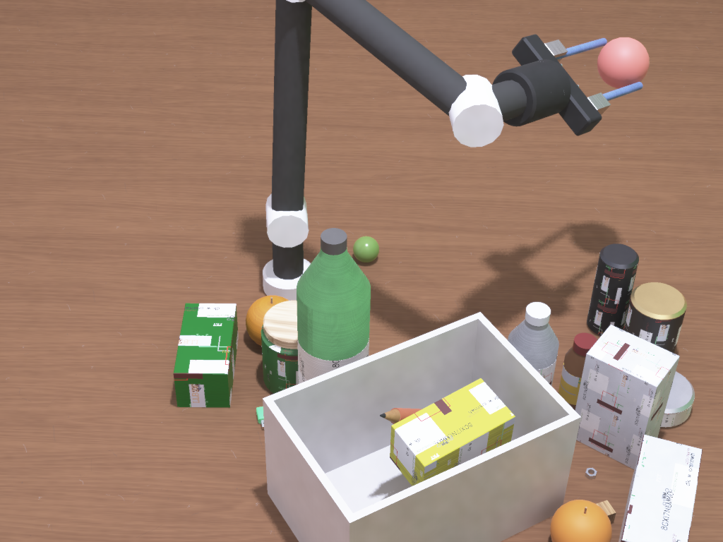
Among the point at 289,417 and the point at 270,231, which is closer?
the point at 289,417

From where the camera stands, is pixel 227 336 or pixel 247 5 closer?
pixel 227 336

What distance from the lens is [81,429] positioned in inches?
59.91

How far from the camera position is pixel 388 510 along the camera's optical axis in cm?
123.2

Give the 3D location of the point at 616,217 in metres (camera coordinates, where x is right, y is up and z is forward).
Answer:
(0.409, 0.087, 1.884)

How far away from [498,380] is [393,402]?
0.435 feet

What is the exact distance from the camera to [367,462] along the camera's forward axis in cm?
148.4

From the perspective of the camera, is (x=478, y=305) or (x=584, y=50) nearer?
(x=584, y=50)

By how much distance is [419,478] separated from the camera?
1.336 metres

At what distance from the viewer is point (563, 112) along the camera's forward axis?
4.693 feet

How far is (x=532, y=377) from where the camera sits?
4.513 feet

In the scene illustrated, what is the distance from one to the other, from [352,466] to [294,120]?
0.450 m

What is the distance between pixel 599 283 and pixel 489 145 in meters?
0.485

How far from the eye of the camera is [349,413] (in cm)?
142.4

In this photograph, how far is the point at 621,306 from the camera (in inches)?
64.26

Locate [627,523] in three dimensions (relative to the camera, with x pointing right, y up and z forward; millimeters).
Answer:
(295, -280, 1305)

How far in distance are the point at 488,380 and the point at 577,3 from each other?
1215 millimetres

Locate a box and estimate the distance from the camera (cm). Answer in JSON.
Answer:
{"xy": [623, 394], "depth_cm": 142.7}
